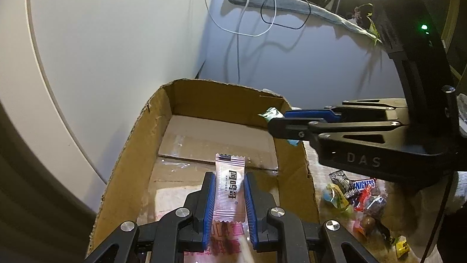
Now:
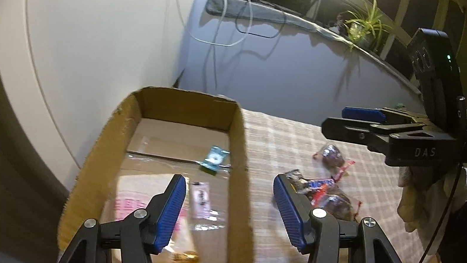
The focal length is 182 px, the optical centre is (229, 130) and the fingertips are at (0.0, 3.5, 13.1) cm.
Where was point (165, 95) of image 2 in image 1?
[200, 89]
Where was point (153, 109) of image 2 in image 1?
[185, 104]
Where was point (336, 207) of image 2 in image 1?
[380, 209]
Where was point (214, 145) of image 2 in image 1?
[258, 145]
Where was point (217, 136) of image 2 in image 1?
[260, 135]
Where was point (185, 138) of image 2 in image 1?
[225, 138]
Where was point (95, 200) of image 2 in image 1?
[126, 217]
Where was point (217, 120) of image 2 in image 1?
[259, 117]
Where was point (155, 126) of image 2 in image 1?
[188, 124]
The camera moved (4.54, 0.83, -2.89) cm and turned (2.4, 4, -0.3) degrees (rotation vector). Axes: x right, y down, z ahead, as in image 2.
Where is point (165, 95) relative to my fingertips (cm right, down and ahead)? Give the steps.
In image 1: (200, 89)
Lens distortion: too large to triangulate
Estimated depth ≈ 26.8 cm
Right of the camera ≈ -10.0 cm
Down from the camera ≈ -5.4 cm
From the fingertips = (right, down, depth) - fingertips = (-10.0, -5.4, 26.8) - (0.0, 3.5, 13.1) = (-10.0, -8.9, 13.7) cm
Is that point where the fingertips would close? no
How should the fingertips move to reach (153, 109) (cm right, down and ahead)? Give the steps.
In image 1: (185, 104)
Lens distortion: too large to triangulate
Estimated depth ≈ 28.1 cm
Right of the camera ≈ -12.5 cm
Down from the camera ≈ -3.6 cm
From the fingertips = (right, down, depth) - fingertips = (-12.5, -3.6, 28.1) - (0.0, 3.5, 13.1) = (-12.5, -7.1, 15.0) cm
Is that point where the fingertips would close? no
